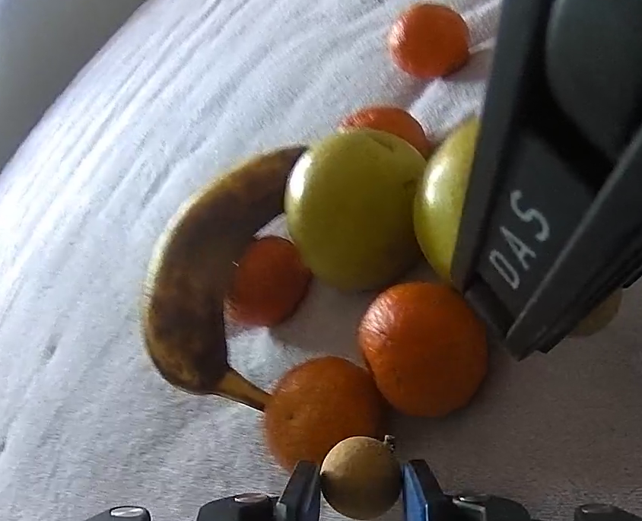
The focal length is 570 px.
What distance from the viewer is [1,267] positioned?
75.9cm

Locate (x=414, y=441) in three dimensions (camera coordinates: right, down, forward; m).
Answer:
(0.033, 0.064, 0.193)

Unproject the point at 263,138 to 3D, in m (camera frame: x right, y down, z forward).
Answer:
(-0.041, -0.088, 0.400)

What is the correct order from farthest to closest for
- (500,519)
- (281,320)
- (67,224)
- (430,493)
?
(67,224)
(281,320)
(430,493)
(500,519)

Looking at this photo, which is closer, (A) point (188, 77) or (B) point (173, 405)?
(B) point (173, 405)

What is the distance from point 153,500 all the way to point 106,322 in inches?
6.90

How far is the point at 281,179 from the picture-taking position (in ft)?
0.922

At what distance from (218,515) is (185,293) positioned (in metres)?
0.156

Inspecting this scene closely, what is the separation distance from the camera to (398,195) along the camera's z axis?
219 mm

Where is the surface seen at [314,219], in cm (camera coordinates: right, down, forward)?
(-0.3, -1.6, 22.6)

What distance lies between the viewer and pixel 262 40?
546 mm

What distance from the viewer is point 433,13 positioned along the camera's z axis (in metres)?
0.290

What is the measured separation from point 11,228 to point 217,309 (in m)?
0.770

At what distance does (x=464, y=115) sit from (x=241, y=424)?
0.186m

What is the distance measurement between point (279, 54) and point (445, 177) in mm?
347

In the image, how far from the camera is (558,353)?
17.7 cm

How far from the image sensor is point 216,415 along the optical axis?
0.877ft

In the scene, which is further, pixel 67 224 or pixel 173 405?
pixel 67 224

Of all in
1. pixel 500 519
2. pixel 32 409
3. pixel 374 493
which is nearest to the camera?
pixel 500 519

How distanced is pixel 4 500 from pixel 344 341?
32.9cm

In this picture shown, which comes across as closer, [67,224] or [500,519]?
[500,519]

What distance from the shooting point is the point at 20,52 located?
6.207 feet

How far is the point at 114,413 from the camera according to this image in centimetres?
32.7
